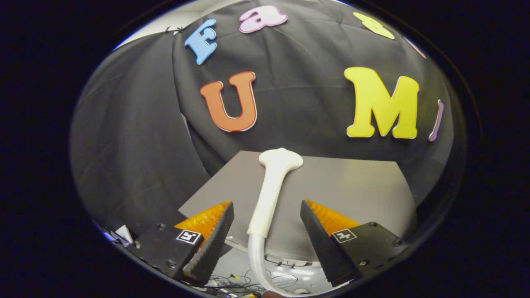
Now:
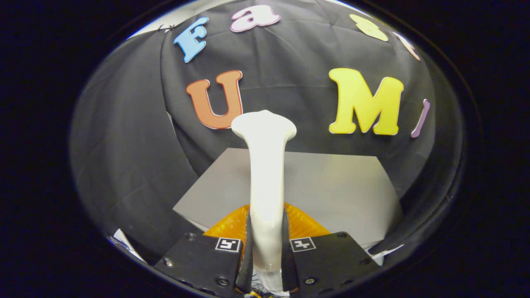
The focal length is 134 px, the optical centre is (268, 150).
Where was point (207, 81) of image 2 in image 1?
[220, 83]
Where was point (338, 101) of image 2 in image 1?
[356, 102]
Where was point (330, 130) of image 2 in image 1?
[348, 134]
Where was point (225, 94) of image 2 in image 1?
[239, 96]
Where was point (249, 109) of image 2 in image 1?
[263, 112]
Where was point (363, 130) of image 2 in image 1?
[382, 133]
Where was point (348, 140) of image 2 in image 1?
[366, 144]
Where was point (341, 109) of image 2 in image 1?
[359, 110]
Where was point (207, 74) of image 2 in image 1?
[220, 76]
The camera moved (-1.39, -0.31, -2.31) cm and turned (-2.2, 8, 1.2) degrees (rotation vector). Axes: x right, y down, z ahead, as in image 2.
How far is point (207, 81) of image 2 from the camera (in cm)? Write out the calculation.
Same point in image 1: (220, 83)
Lens distortion: too large to triangulate
Depth ≈ 45.9 cm
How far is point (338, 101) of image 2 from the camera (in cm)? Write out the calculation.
Same point in image 1: (356, 102)
Lens distortion: too large to triangulate
Depth ≈ 41.9 cm
